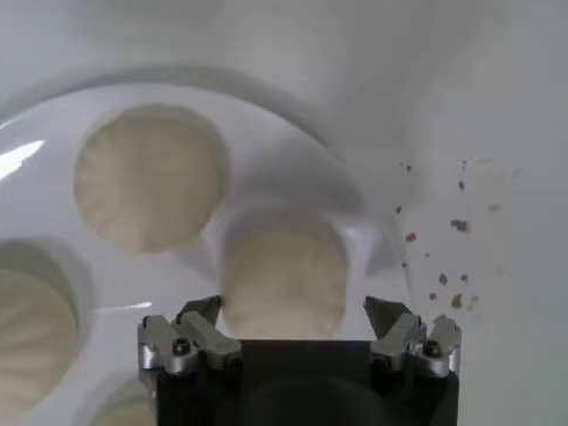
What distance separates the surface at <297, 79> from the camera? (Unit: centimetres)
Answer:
26.1cm
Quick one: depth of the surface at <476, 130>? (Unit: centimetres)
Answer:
28.7cm
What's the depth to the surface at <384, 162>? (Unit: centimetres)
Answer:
27.2cm
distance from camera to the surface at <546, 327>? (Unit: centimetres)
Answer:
29.7cm
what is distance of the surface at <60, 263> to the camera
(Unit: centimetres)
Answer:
22.7cm
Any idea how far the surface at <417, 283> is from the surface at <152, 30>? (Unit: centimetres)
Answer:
25.1cm
